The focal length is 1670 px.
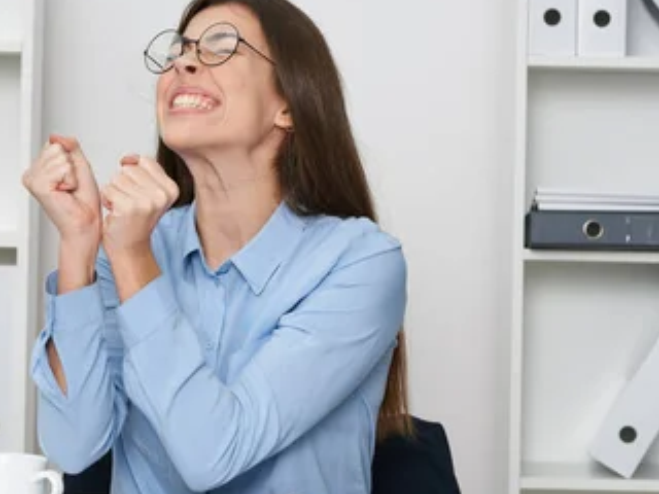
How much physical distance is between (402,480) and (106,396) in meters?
0.49

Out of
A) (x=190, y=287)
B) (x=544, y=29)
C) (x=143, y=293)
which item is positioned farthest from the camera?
(x=544, y=29)

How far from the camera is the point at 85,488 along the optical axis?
2202 millimetres

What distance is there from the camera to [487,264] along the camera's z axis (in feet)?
11.3

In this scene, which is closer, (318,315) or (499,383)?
(318,315)

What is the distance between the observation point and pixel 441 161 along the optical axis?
11.3 feet

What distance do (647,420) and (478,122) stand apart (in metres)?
0.70

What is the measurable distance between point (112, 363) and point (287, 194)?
14.9 inches

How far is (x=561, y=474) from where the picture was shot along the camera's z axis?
3251mm

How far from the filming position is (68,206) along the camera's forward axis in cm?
194

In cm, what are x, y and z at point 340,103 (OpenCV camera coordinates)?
(2, -20, 231)

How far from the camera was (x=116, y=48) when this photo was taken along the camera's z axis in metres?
3.42

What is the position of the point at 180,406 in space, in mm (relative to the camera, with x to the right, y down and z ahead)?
(-165, 177, 1846)

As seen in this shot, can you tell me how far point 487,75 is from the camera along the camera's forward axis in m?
3.44

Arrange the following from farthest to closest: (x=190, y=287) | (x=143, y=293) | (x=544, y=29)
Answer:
(x=544, y=29), (x=190, y=287), (x=143, y=293)

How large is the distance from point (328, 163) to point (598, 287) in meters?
1.33

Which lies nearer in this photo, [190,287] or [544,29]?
[190,287]

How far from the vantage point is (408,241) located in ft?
11.3

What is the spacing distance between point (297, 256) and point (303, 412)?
28 cm

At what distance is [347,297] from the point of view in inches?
82.5

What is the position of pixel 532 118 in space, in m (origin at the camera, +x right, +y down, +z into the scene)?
(0.42, -0.27, 3.46)

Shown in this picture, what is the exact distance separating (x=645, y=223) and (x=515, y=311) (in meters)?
0.30

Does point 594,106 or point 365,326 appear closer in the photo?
point 365,326
